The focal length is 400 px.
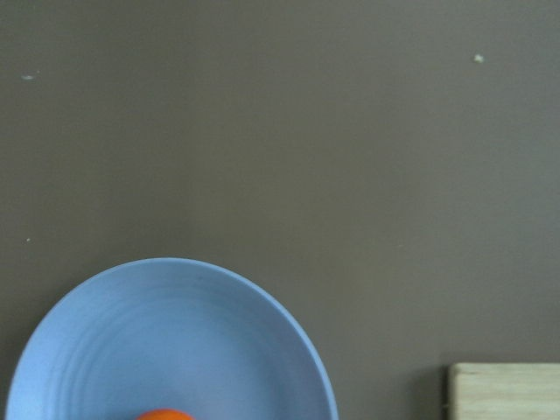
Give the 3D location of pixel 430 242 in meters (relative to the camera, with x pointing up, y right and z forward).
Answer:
(-0.025, 0.109, 0.296)

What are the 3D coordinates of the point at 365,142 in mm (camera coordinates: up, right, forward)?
(50, 64, 306)

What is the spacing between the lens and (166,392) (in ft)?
1.031

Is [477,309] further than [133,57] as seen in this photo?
No

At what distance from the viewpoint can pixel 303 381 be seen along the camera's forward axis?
300 millimetres

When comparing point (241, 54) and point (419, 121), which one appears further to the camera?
point (241, 54)

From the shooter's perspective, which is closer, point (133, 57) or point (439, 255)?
point (439, 255)

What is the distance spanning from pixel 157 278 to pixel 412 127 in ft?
0.745

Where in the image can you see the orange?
(165, 415)

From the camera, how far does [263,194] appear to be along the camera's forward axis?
0.315m

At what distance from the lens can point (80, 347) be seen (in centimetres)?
32.1

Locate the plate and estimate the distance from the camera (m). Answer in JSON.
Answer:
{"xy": [174, 332], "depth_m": 0.318}

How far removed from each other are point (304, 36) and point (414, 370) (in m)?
0.268

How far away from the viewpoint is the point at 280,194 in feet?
1.029

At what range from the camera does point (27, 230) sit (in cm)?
33.9

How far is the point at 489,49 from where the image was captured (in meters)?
0.298

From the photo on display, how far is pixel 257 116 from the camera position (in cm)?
31.9

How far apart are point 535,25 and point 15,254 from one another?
447 mm

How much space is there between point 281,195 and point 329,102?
8.1cm
